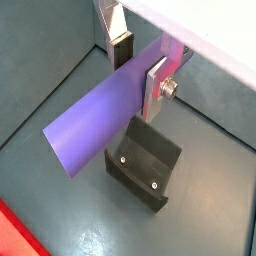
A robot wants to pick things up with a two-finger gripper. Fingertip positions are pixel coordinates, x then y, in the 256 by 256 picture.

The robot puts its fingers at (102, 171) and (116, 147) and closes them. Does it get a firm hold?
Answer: No

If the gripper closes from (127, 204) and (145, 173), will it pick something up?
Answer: Yes

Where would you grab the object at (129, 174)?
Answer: [[128, 162], [136, 211]]

